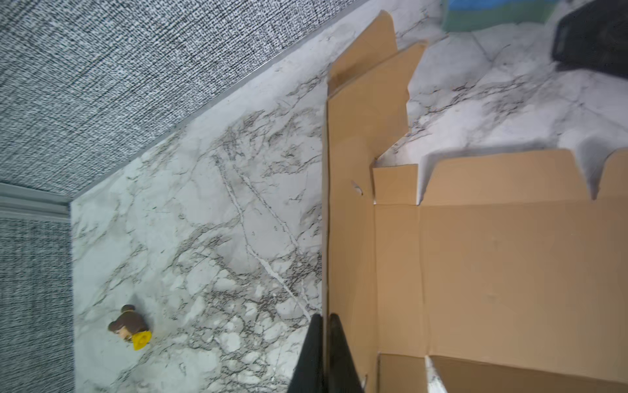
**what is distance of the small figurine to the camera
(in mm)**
around 306 mm

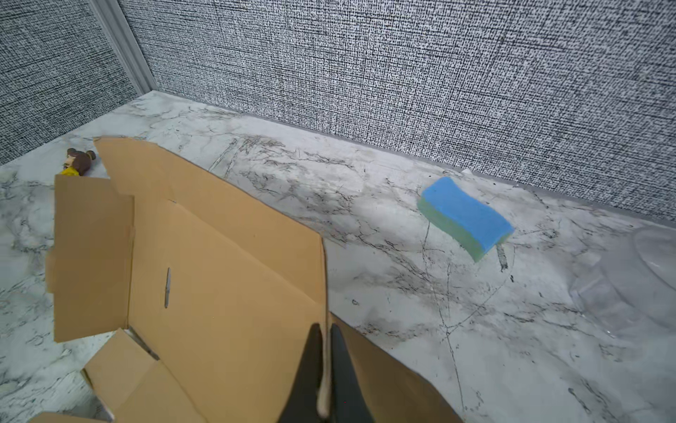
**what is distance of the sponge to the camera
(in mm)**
around 304 mm

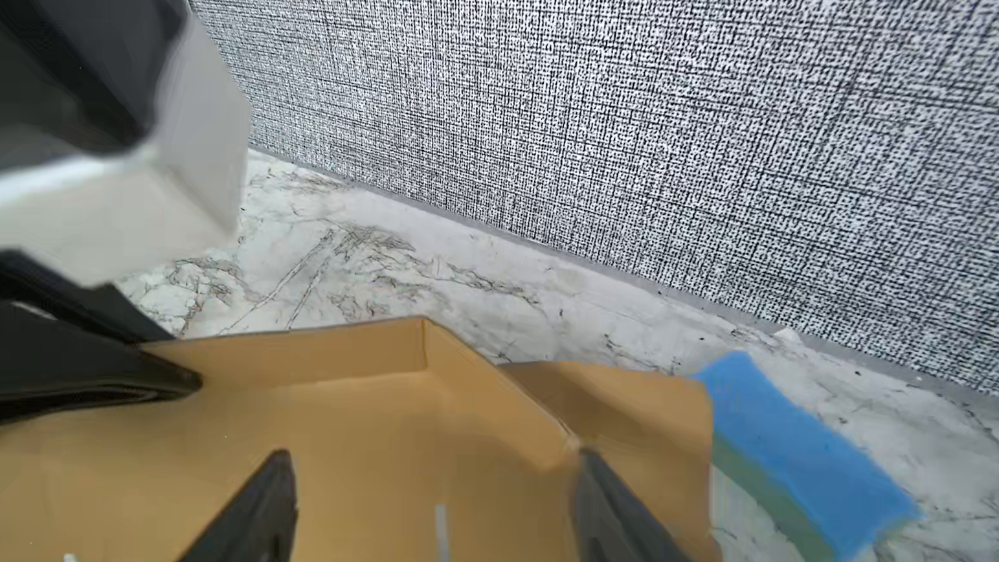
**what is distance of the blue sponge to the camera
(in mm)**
around 236 mm

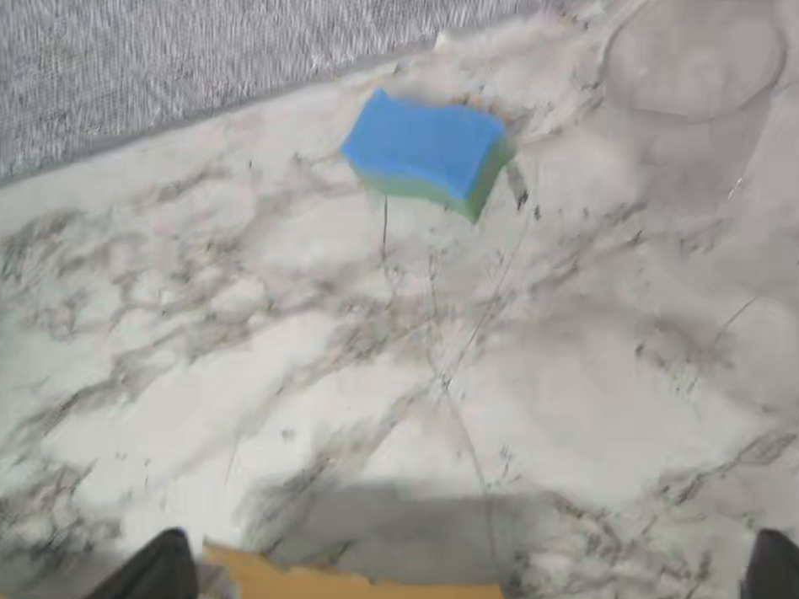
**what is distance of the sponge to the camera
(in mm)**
around 372 mm

